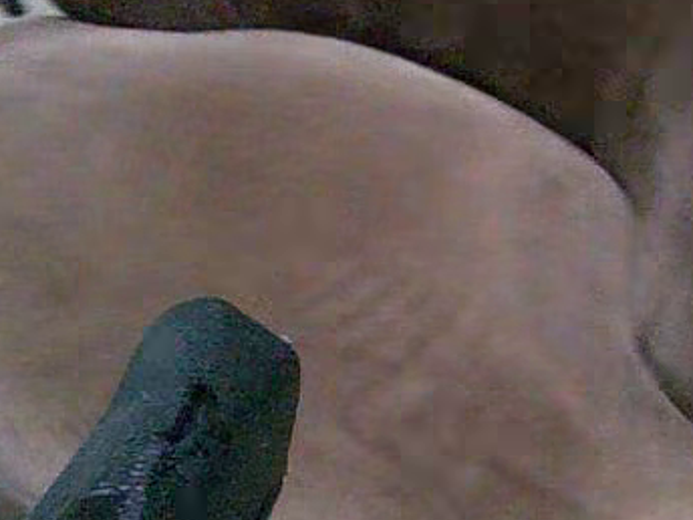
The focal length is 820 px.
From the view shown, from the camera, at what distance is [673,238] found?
42.7 cm

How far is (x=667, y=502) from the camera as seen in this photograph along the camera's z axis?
15.65 inches

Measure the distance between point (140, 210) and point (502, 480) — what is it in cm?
27.3

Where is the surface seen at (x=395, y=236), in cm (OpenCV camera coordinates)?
(3.1, -1.4, 51.0)

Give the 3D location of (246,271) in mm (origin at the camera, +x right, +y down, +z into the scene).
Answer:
(-55, 7, 476)

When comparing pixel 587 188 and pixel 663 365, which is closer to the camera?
pixel 663 365

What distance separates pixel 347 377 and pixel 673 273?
0.183 metres

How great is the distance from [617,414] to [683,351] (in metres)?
0.049

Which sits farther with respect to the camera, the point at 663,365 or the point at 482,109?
the point at 482,109

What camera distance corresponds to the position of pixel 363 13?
79.6 cm

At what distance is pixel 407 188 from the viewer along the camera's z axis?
1.835 ft

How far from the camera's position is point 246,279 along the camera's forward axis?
1.541 ft

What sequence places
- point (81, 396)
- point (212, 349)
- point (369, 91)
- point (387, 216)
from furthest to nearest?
1. point (369, 91)
2. point (387, 216)
3. point (81, 396)
4. point (212, 349)

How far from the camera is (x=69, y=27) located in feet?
2.578

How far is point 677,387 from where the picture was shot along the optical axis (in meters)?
0.432

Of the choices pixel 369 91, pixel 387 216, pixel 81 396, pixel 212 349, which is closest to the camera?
pixel 212 349

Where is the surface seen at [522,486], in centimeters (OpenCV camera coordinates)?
(8.6, 11.1, 39.0)

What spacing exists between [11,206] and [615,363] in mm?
374

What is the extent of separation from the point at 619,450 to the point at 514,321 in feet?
0.313

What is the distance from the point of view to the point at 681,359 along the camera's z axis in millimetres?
422

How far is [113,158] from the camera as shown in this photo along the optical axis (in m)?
0.561

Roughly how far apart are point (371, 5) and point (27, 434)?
52.0cm

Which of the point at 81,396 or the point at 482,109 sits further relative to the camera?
the point at 482,109
